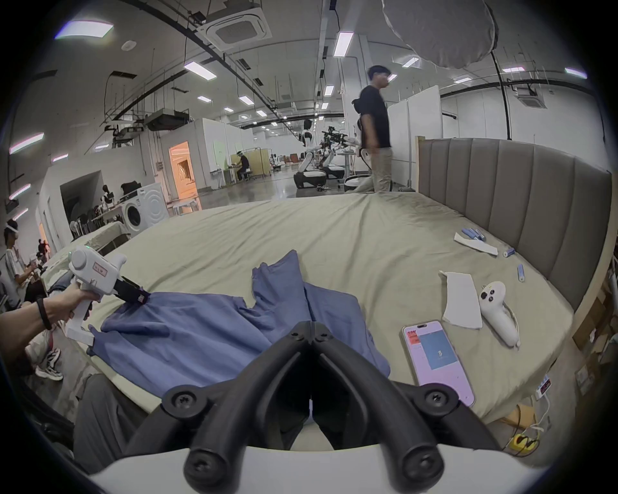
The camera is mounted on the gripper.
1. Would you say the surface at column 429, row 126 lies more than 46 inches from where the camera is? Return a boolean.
True
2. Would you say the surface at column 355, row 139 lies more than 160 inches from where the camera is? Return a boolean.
False
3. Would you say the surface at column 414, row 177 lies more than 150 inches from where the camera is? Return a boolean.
False
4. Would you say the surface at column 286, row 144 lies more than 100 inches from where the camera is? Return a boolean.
True
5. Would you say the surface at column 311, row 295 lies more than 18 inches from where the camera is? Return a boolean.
False
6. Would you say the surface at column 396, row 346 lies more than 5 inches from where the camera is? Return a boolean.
True
